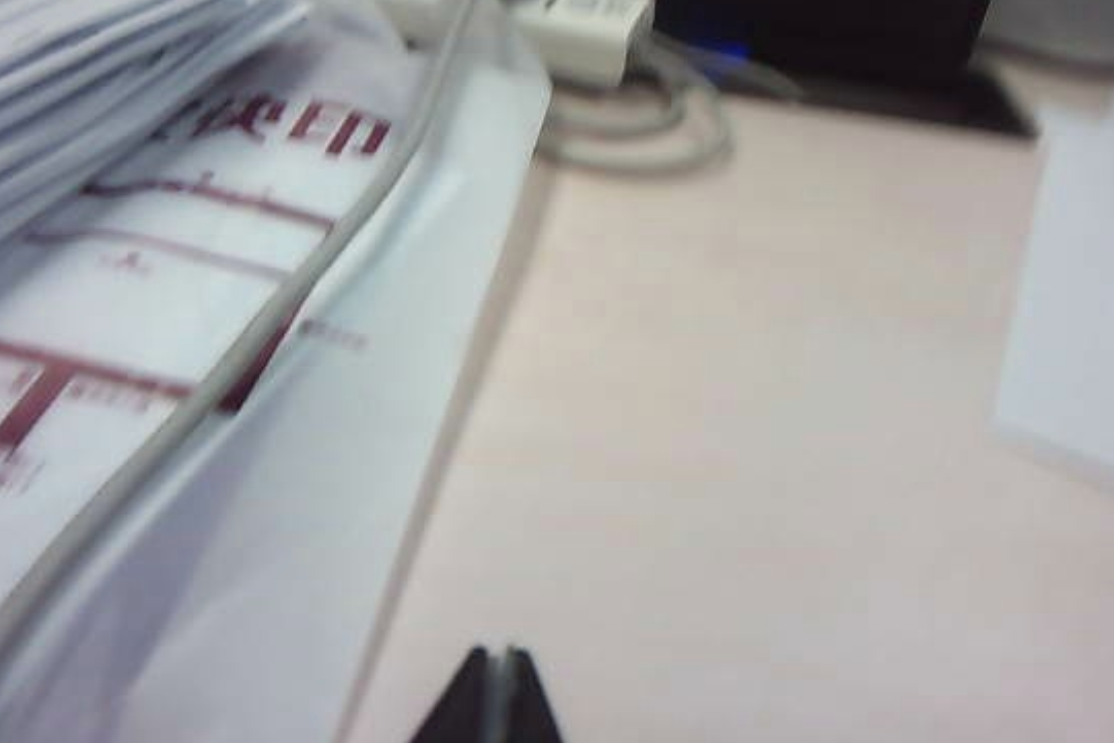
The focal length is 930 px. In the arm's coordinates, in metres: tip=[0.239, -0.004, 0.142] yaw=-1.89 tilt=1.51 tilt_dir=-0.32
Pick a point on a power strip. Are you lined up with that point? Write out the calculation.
Power strip: pixel (585, 31)
Spot straight below the gripper: below the picture
Error right in the picture ≈ 0.008 m
Error up in the picture ≈ 0.415 m
Picture right, in the arm's axes = (cos(yaw), sin(yaw)) = (cos(-1.89), sin(-1.89)) = (-0.314, -0.949)
Picture up, in the arm's axes = (-sin(yaw), cos(yaw)) = (0.949, -0.314)
Move = error right × picture right + error up × picture up = 0.008 × (-0.314, -0.949) + 0.415 × (0.949, -0.314) = (0.391, -0.138) m
Target = tip + move = (0.239, -0.004) + (0.391, -0.138) = (0.630, -0.142) m
Length of the move = √(0.391² + (-0.138)²) = 0.415 m
Lined up (within 0.02 m)? 0.415 ≥ 0.02, so no
